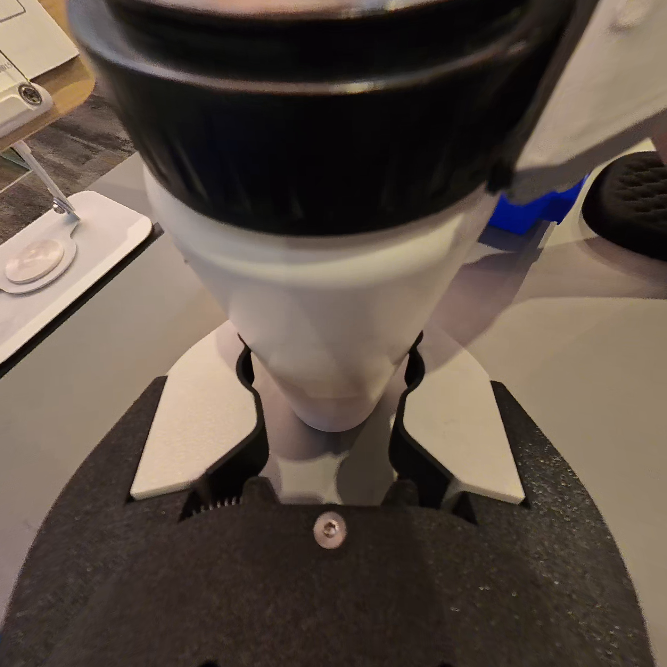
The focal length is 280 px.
Estimate, in the real 3D scene, the distance from the spot at (527, 276) to the spot at (664, 595). Roughly is fine.
8 inches
Which would the camera see as farther away: the spot at (215, 336) or the spot at (62, 312)?
The spot at (62, 312)
Which is closer to where the photo was taken from, the spot at (74, 241) or the spot at (559, 344)?
The spot at (559, 344)
Can you see whether the spot at (664, 595) or the spot at (163, 218) is farther from the camera?
The spot at (664, 595)
what's the real distance the spot at (163, 218) to the spot at (215, 336)
Roughly is fine.
2 inches
Report the depth value at the spot at (527, 276). Roughly is fine.
10 inches
